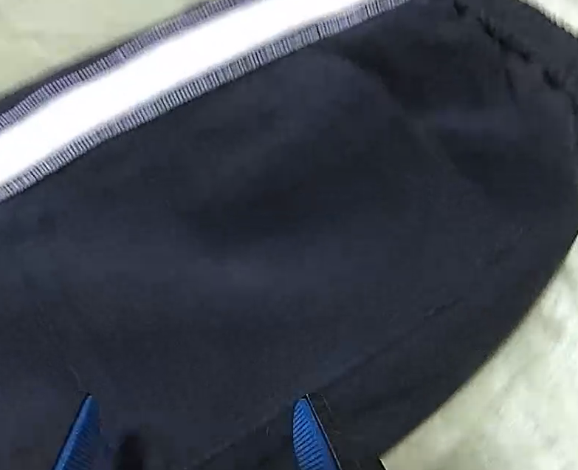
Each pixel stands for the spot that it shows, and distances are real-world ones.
The distance of point (441,207) from point (402,298) is about 4 cm.
As for point (299,357) and point (441,207), the farther away is point (441,207).
The camera is separated from point (19,328) by 15 cm.
